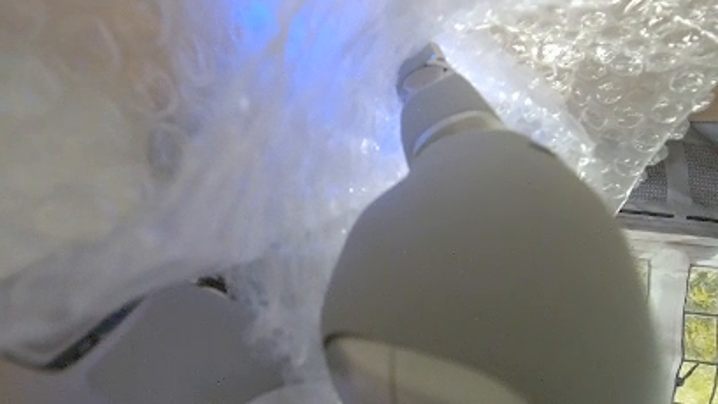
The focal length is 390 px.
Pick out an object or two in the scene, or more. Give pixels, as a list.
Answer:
- bubble wrap (95, 93)

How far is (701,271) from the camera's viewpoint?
0.677 m

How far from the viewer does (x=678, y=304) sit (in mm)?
671

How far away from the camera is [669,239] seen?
672 millimetres

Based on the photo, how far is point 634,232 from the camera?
2.191ft

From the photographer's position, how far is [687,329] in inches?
26.45

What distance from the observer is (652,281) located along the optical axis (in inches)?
26.17

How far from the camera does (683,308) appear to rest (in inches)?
26.47
